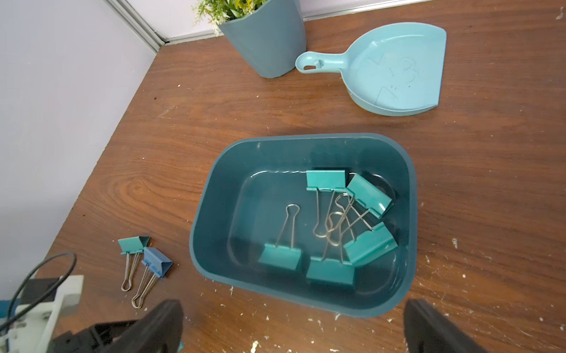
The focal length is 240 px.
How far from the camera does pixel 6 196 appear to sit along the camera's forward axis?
47.0 centimetres

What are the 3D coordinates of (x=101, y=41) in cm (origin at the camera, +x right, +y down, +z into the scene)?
(-46.0, -31.8, 59.6)

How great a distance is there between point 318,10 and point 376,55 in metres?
0.181

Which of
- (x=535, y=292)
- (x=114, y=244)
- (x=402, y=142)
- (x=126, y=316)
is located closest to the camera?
(x=535, y=292)

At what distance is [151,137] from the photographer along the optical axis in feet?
1.763

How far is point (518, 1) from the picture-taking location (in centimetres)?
33.1

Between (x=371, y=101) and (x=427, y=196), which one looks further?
(x=371, y=101)

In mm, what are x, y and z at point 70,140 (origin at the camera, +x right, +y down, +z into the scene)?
(-503, -80, 557)

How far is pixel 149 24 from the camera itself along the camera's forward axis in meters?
0.647

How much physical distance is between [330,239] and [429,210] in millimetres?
112

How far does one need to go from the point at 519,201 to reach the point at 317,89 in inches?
11.20

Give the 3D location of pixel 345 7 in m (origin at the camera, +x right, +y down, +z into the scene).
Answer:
(0.116, -0.292, 0.449)

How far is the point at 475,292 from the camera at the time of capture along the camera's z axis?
22.8 centimetres

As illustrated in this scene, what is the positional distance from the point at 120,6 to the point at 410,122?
72.3cm

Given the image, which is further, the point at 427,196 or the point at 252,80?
the point at 252,80

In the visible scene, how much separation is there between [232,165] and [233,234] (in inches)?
3.63

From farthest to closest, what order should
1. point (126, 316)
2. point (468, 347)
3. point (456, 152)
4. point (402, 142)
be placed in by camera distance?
point (126, 316) > point (402, 142) > point (456, 152) > point (468, 347)

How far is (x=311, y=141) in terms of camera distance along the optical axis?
0.282m

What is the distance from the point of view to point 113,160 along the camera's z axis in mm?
559

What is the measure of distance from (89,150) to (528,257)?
803 mm

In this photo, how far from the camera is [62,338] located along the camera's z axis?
0.197 metres

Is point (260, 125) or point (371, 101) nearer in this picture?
point (371, 101)

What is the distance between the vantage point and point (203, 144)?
0.457m
